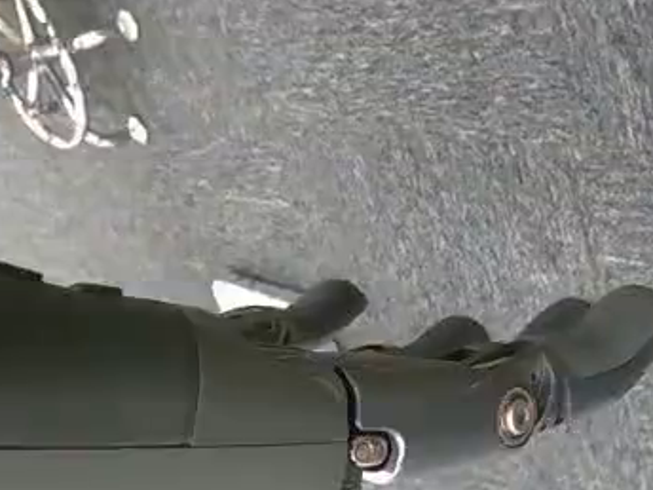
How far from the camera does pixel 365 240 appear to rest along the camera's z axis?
3.527 ft

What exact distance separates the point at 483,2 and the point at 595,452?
55.4cm

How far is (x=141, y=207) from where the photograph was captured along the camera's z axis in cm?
152.1

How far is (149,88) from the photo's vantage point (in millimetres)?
1294

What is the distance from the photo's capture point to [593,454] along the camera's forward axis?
96.8 cm

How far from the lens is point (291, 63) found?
100.9 cm

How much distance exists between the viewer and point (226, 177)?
4.118ft

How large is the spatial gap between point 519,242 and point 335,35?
1.018ft

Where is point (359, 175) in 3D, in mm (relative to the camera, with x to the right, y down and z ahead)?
(44, -86, 1016)

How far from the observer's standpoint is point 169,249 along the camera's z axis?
153.3 centimetres

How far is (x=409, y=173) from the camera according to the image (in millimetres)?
950

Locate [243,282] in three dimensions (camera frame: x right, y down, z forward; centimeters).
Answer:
(-12.8, 6.0, 137.4)

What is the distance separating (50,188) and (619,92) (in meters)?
1.395

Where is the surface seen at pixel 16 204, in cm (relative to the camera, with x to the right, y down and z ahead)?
(-71.2, -9.7, 202.7)

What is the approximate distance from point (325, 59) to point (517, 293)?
0.349m

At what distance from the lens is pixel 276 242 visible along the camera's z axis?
4.078ft

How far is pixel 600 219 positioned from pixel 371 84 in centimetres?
30.2
